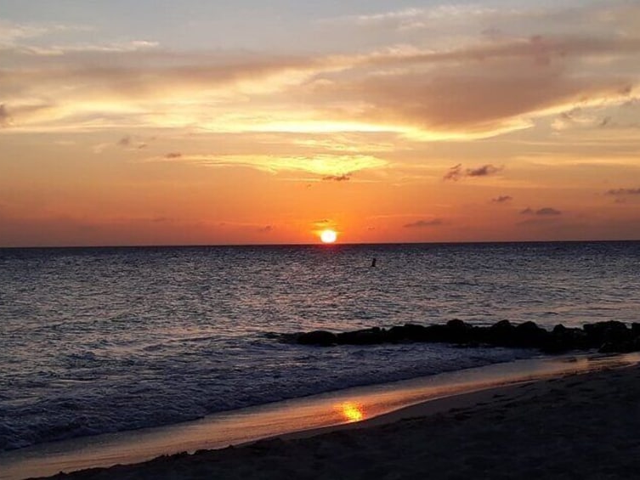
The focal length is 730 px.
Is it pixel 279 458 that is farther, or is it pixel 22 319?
pixel 22 319

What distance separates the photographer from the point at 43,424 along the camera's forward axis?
15.0 metres

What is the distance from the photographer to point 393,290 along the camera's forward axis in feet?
204

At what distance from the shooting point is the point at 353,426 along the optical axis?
1347 centimetres

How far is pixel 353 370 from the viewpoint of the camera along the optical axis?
21806 mm

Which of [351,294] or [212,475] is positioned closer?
[212,475]

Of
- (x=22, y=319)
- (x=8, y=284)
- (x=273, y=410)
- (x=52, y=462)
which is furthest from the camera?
(x=8, y=284)

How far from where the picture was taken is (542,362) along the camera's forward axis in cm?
2301

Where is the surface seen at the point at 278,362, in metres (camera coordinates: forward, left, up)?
(23.69, 1.35, -3.98)

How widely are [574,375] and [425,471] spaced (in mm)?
9076

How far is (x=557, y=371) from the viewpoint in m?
20.5

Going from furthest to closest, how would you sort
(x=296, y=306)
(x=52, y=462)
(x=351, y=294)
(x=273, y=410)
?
(x=351, y=294)
(x=296, y=306)
(x=273, y=410)
(x=52, y=462)

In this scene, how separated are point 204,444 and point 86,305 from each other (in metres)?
37.7

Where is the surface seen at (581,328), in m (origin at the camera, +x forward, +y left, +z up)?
(33.10, -11.83, -4.00)

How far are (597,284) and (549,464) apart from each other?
5698cm

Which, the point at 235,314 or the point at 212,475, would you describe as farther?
the point at 235,314

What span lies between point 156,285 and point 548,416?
63.1 m

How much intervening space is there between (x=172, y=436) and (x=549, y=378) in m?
9.98

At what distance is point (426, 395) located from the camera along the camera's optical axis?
17382 millimetres

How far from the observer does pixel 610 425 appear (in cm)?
1125

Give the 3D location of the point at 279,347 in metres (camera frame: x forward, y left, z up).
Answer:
(27.92, 1.56, -4.10)

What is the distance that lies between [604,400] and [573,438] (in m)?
2.87

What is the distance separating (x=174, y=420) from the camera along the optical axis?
51.7 feet
